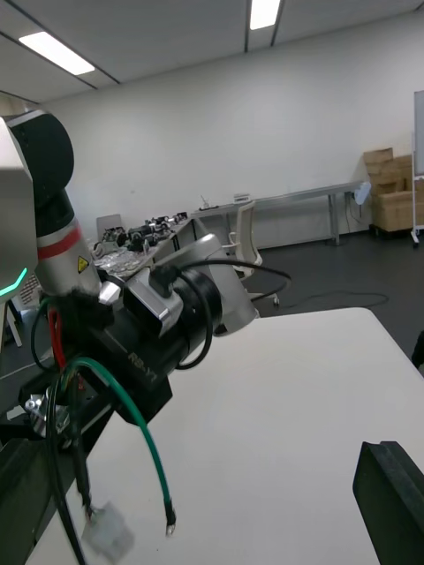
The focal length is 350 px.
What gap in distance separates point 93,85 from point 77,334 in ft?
17.20

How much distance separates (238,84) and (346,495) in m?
4.97

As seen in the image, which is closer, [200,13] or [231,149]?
[200,13]

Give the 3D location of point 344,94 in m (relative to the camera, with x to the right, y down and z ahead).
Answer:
(1.766, -2.437, 4.436)

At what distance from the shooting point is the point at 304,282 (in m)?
3.70

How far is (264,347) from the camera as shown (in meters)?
1.04

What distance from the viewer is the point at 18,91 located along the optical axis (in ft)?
14.06

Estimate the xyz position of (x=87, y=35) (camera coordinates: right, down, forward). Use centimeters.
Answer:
(-116.6, -240.9, 333.2)

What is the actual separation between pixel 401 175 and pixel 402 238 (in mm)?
801

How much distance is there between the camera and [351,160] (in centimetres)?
462.9

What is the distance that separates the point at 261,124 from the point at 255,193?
91.2 centimetres

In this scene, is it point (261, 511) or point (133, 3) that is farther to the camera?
point (133, 3)

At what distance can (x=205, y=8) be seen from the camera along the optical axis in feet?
10.82

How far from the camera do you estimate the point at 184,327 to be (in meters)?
0.33

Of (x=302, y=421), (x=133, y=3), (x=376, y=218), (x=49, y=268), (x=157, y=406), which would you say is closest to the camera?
(x=157, y=406)

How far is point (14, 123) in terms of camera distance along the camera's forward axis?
0.37m

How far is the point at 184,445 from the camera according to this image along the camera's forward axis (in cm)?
71.6
